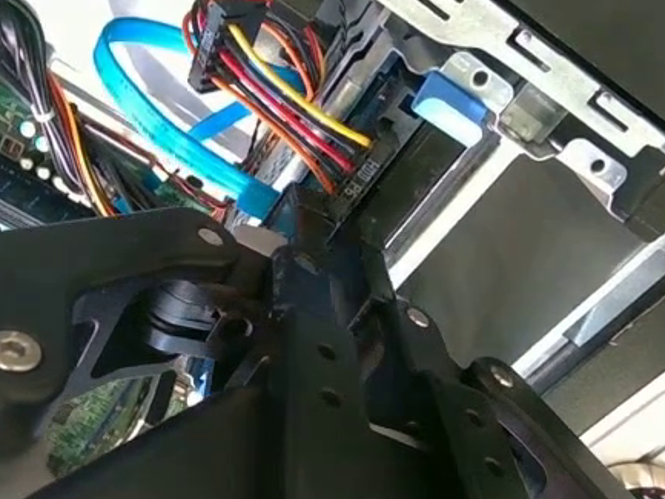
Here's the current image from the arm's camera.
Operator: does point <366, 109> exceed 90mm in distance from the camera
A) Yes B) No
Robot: A
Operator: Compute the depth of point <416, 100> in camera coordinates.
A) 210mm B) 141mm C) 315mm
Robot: B
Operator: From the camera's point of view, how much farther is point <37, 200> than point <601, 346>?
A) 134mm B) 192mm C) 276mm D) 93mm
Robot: A
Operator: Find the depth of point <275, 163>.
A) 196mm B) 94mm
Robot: A
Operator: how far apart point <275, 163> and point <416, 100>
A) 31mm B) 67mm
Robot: B
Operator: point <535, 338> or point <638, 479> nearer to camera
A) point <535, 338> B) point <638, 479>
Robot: A
